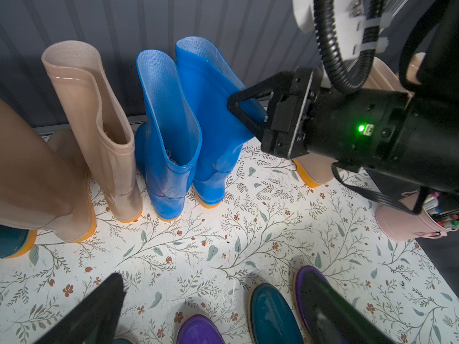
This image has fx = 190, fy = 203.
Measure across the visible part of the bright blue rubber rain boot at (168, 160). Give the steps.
True size: about 27.0 cm
Edge pixels: (168, 55), (168, 220)
Size in the image = 220 - 55 = 165 px
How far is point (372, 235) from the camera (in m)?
0.51
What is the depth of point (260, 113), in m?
0.22
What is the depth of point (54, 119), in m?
0.48
